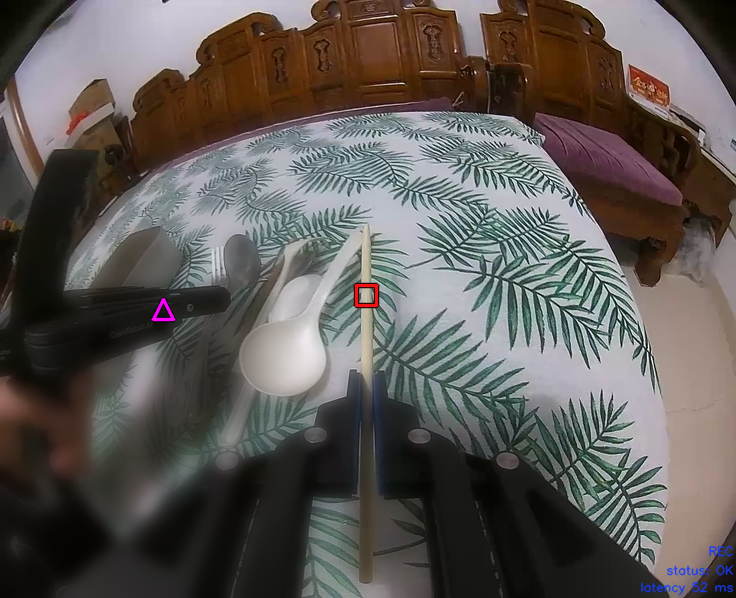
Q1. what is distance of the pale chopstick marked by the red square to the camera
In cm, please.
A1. 14.7

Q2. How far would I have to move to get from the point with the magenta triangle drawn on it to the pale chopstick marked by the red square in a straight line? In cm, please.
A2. 10.8

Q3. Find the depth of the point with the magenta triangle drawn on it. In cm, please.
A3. 11.7

